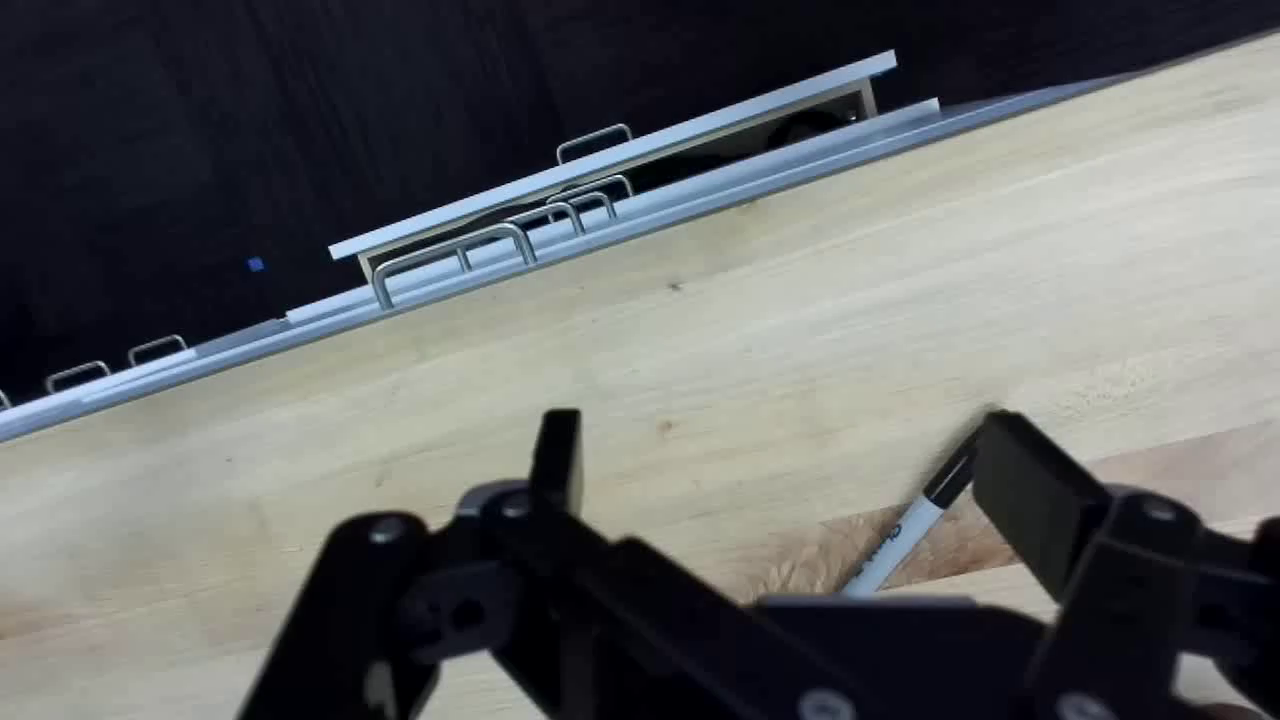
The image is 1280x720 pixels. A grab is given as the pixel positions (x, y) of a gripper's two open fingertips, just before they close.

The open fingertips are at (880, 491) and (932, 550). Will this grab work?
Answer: Yes

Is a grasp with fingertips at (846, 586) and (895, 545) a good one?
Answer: No

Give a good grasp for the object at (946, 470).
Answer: [[875, 504], [937, 541]]

